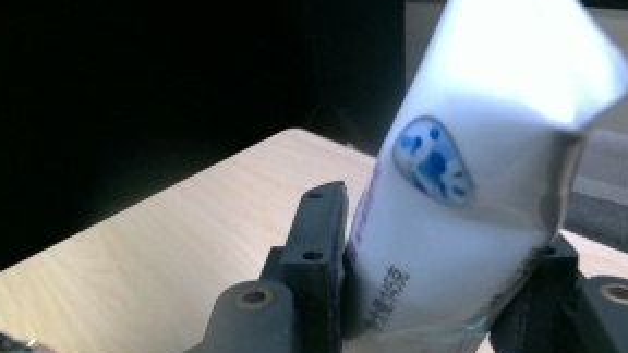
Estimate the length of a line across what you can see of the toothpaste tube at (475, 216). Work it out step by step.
Physical span ≈ 2.9 cm
Edges: (373, 170), (543, 247)
Span in pixels = √((543 − 373)² + (247 − 170)²) = 187 px
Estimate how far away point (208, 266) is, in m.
0.52
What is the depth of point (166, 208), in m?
0.63
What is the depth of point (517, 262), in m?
0.07
